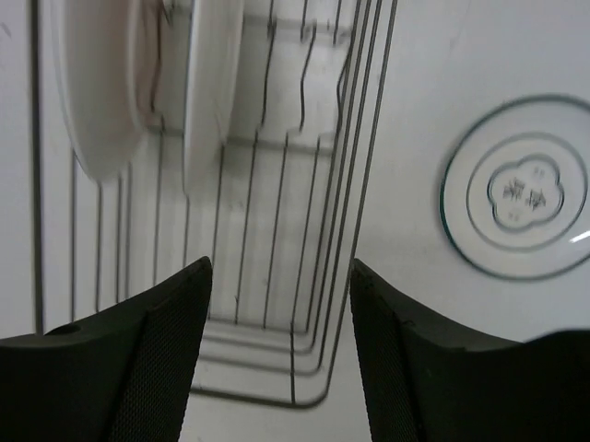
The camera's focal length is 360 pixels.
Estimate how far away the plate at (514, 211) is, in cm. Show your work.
Real size ≈ 18.2 cm
Edges: (514, 101), (514, 278)
Size in pixels = 278 - 101 = 177 px
Distance = focal length · real size / size in pixels = 360 · 18.2 / 177 = 37.0 cm
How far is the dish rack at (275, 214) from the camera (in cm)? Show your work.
Real size ≈ 34.6 cm
Edges: (38, 196), (361, 204)
Size in pixels = √((361 - 38)² + (204 - 196)²) = 323 px
Distance = focal length · real size / size in pixels = 360 · 34.6 / 323 = 38.6 cm
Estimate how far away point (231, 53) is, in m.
0.21
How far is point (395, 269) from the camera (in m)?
0.39
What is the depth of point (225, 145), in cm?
36.5
